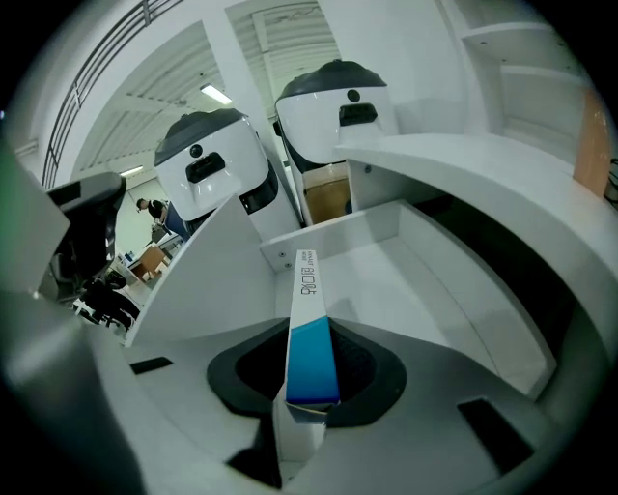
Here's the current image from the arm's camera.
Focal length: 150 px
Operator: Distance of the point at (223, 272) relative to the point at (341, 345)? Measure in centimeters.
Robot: 13.9 cm
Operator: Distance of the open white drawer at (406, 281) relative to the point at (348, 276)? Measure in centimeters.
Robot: 10.1 cm
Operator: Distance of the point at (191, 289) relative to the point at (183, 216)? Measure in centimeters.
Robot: 66.4 cm
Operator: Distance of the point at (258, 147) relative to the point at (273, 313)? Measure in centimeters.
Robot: 67.1 cm
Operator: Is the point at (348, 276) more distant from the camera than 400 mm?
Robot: no
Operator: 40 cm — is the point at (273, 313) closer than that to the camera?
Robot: yes
